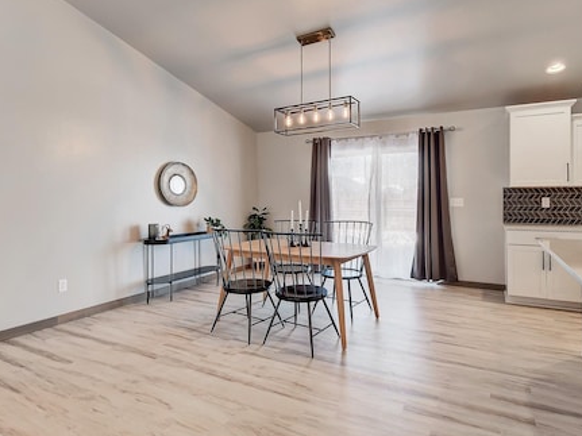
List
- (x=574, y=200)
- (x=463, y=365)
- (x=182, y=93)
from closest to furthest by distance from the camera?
(x=463, y=365), (x=574, y=200), (x=182, y=93)

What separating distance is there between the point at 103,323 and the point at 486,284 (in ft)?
14.3

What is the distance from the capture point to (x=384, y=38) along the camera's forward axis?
3.30m

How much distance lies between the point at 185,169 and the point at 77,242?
1600 millimetres

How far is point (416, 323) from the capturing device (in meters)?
3.34

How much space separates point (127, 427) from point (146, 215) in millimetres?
2753

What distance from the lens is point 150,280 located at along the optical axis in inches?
173

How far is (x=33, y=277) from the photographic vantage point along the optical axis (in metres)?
3.42

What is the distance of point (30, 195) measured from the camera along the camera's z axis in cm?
334

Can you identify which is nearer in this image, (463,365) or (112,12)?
(463,365)

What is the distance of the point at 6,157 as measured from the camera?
318cm

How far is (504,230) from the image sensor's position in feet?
13.8

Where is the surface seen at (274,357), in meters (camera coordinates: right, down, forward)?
(-0.11, 1.04, 2.80)

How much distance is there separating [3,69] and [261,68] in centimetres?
235

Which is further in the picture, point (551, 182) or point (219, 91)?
point (219, 91)

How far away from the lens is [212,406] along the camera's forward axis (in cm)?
217

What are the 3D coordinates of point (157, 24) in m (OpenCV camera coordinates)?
(-1.33, -1.96, 3.61)

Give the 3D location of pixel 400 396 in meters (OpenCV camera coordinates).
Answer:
(0.67, 1.06, 2.18)

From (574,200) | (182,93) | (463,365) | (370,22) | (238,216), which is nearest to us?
(463,365)

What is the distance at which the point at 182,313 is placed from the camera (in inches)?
153

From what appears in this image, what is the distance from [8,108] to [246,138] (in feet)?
11.0

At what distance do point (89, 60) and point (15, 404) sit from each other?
3.08 metres

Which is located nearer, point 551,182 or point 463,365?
point 463,365
